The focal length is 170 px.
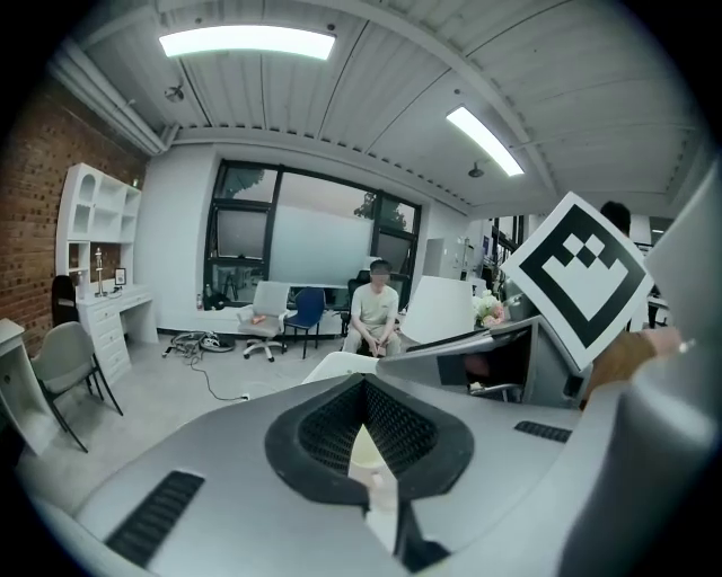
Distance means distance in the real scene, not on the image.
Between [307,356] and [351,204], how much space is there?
7.884 feet

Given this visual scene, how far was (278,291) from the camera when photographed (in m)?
2.021

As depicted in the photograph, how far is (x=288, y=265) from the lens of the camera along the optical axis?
2440mm

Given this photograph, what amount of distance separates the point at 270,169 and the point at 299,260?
1.504 metres

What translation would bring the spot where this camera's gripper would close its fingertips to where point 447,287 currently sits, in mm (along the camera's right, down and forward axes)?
(207, -62, 293)

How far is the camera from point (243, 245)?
2166mm

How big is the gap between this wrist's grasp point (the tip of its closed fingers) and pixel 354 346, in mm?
1523

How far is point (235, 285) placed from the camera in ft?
7.303

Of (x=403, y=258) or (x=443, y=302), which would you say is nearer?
(x=443, y=302)

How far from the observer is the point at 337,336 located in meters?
2.560

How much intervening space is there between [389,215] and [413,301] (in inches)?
112.03

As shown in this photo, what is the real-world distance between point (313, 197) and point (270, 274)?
1350mm

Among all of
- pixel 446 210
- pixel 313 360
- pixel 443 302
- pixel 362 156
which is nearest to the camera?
pixel 443 302

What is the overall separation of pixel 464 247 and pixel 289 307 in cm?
314.7

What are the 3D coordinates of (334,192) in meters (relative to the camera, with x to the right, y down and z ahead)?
(-0.438, -1.609, 2.519)

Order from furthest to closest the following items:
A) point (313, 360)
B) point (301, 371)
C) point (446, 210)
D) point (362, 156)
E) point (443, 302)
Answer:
1. point (446, 210)
2. point (362, 156)
3. point (313, 360)
4. point (301, 371)
5. point (443, 302)

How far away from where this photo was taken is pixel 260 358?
170.5 cm

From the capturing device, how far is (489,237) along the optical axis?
3660 millimetres

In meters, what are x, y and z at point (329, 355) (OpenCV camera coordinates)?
(-0.052, 0.106, 0.269)

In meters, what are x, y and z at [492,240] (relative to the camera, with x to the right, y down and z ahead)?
(3.484, -1.359, 3.814)

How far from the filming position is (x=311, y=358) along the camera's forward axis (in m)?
1.936

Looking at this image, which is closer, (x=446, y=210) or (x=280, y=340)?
(x=280, y=340)

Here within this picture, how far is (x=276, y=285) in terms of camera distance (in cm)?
203.7

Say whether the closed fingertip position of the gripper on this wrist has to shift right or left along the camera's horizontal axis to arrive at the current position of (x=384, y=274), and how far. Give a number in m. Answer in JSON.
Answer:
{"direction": "right", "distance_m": 0.208}

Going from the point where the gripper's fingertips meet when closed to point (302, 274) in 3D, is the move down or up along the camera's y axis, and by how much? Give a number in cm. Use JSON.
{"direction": "up", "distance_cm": 31.5}

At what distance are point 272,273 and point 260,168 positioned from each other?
163.4 centimetres

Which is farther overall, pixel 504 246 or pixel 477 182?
pixel 504 246
